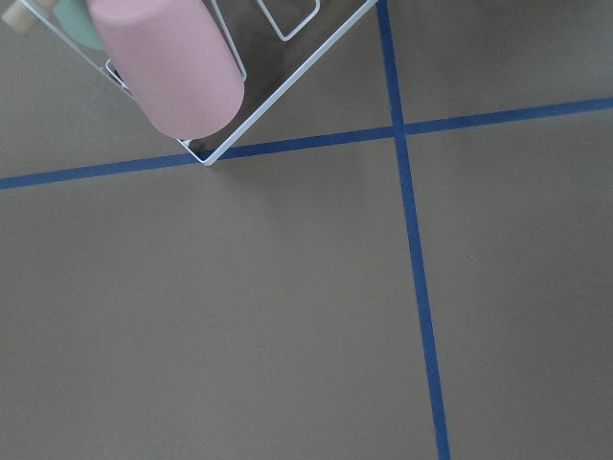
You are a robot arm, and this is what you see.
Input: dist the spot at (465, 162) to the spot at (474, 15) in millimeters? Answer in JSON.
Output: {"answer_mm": 133}
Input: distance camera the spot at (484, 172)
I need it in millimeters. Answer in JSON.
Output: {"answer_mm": 386}
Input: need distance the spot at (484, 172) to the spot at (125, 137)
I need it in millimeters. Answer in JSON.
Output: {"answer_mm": 323}
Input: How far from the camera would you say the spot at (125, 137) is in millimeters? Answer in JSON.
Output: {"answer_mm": 409}
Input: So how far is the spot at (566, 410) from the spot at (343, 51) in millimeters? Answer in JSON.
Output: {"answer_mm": 363}
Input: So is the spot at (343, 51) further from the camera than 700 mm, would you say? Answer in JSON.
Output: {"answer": false}
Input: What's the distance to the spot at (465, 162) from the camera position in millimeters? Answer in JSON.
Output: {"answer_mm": 388}
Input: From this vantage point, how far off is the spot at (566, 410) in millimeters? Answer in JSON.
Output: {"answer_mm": 369}
